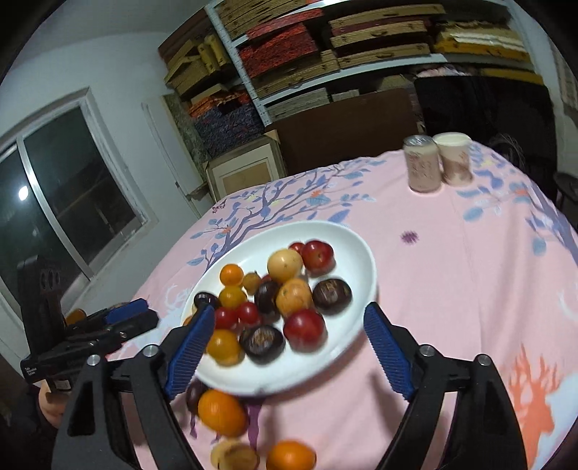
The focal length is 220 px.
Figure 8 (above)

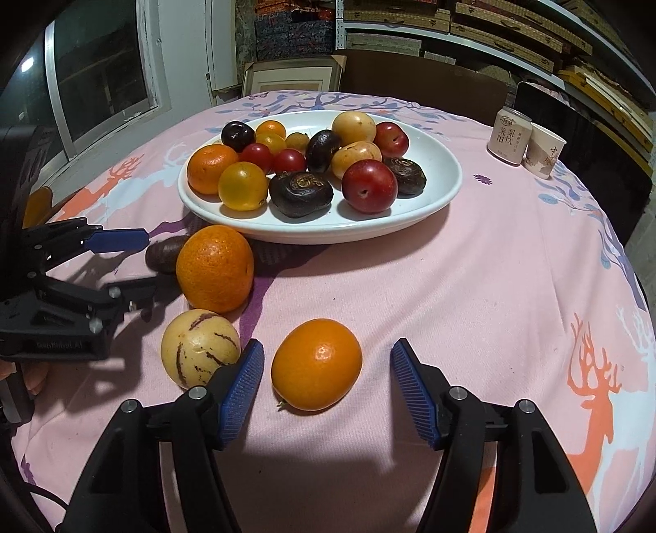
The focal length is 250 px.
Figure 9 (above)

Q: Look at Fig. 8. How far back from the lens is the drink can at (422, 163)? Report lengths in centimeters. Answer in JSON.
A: {"result_cm": 30}
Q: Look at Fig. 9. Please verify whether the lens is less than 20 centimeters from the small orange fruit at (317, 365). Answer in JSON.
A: {"result": true}
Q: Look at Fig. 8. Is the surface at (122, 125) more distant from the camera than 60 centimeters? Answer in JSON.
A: {"result": true}
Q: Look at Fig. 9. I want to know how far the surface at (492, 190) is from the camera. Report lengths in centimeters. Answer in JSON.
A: {"result_cm": 23}
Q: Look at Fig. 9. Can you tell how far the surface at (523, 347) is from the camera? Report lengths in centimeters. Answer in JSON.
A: {"result_cm": 11}
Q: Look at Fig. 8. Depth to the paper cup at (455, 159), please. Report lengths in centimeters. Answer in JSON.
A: {"result_cm": 28}
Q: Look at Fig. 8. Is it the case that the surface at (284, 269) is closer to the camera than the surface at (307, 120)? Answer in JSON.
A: {"result": true}
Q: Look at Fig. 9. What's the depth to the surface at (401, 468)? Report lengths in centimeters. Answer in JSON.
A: {"result_cm": 8}
